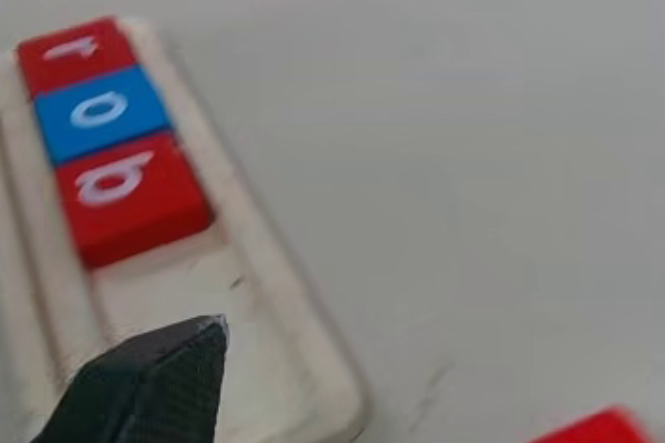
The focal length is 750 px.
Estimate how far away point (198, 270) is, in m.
0.17
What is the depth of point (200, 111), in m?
0.21
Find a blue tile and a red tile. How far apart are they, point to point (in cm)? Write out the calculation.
Blue tile: at (101, 111), depth ~ 20.1 cm
Red tile: at (63, 57), depth ~ 22.0 cm
Difference across the image ~ 2.8 cm
Depth difference = 22.0 - 20.1 = 1.9 cm
Total distance = sqrt(difference across the image**2 + depth difference**2) = sqrt(2.8**2 + 1.9**2) = 3.4 cm
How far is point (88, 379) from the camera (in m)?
0.07
